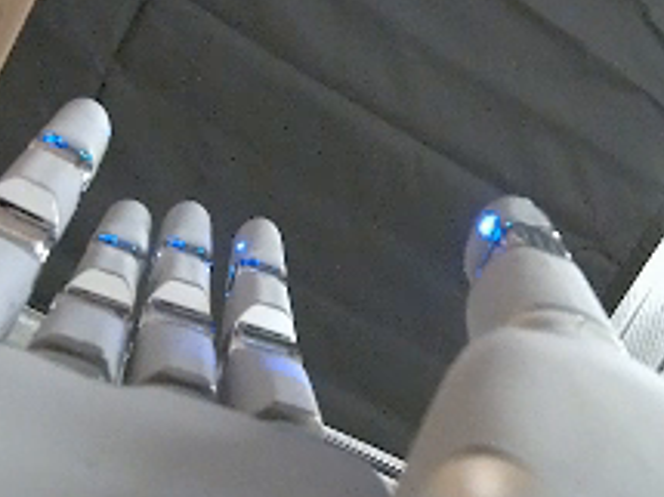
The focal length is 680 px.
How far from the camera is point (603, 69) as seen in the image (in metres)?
0.917

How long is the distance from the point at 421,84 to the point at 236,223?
0.284 meters

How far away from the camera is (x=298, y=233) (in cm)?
87.6

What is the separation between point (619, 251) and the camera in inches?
39.64

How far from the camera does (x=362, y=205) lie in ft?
2.912

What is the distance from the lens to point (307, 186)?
85.9cm

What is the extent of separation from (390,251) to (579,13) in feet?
1.226

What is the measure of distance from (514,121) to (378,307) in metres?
0.291

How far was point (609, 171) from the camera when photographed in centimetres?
96.4

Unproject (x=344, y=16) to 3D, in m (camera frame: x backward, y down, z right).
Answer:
(-0.807, -0.256, 0.014)

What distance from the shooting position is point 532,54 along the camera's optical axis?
0.886m

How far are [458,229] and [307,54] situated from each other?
305 millimetres

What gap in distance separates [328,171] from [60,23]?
1.144 feet

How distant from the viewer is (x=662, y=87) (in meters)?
0.943

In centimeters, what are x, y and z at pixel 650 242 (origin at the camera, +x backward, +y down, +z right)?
(-101.7, -1.0, 46.2)

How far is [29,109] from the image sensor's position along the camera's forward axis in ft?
2.423

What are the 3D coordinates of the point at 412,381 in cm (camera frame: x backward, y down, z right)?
(-99.3, 17.5, 11.3)
